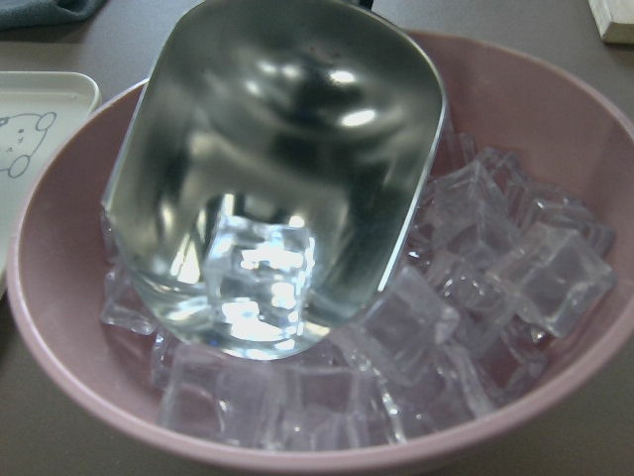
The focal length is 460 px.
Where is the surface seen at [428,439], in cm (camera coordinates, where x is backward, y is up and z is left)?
(-10.5, -4.5, -2.5)

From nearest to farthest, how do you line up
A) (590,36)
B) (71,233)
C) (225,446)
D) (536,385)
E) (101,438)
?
(225,446) < (536,385) < (71,233) < (101,438) < (590,36)

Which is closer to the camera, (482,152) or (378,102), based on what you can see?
(378,102)

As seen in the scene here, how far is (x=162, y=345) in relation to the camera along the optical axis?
0.570 feet

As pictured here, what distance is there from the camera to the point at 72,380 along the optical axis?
0.12 meters

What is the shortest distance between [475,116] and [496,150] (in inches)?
0.79

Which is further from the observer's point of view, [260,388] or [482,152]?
[482,152]

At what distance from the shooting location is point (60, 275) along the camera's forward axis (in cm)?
16.6

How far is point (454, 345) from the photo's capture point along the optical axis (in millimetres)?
159

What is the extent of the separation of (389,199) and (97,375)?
0.12 meters

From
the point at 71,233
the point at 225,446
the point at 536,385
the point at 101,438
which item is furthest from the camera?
the point at 101,438

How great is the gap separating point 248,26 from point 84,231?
0.10 metres

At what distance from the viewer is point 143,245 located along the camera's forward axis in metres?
0.17

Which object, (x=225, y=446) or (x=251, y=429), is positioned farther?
(x=251, y=429)

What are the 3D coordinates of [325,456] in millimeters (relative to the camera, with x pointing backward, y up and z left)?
(-101, -47, -2)

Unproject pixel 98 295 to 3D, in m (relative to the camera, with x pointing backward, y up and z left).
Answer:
(-0.178, -0.021, 0.085)

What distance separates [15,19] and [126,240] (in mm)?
327

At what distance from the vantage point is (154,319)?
175 millimetres

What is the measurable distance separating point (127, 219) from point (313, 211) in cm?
7.2

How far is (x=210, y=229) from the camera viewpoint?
0.18m

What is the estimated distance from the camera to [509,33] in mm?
342

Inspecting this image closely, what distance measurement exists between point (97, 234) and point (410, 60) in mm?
142

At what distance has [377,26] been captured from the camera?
17.9 cm
